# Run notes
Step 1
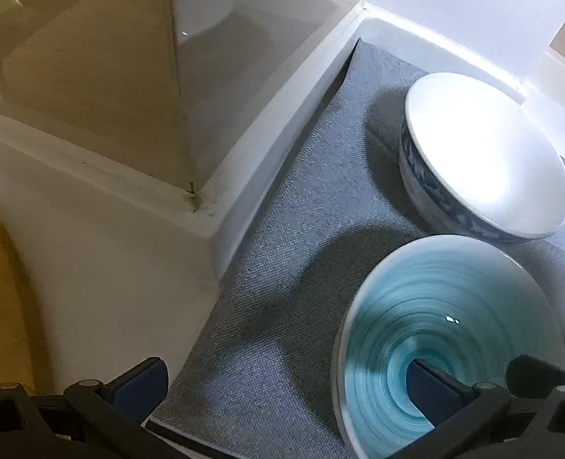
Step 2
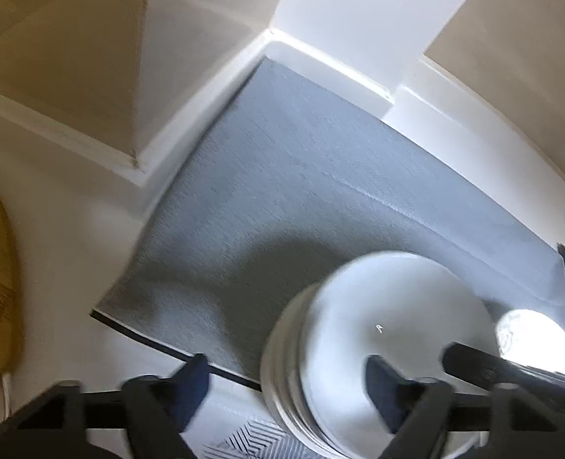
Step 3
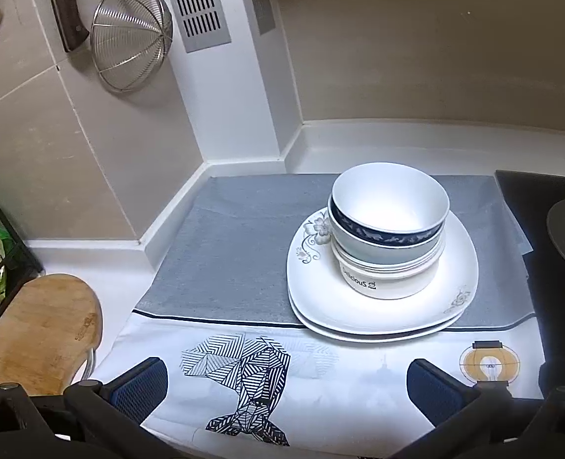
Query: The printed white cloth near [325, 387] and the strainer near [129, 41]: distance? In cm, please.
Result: Estimated: 46.5 cm.
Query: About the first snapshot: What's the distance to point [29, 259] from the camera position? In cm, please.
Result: 18.3 cm from the camera.
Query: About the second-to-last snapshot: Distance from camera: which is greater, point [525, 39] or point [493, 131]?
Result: Point [493, 131] is further.
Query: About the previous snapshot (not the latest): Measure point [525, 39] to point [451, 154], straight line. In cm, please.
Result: Straight line: 19.9 cm.
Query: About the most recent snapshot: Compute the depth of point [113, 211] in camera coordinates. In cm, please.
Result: 47.8 cm, roughly.
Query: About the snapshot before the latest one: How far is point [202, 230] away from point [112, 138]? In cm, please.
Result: 9.7 cm or so.
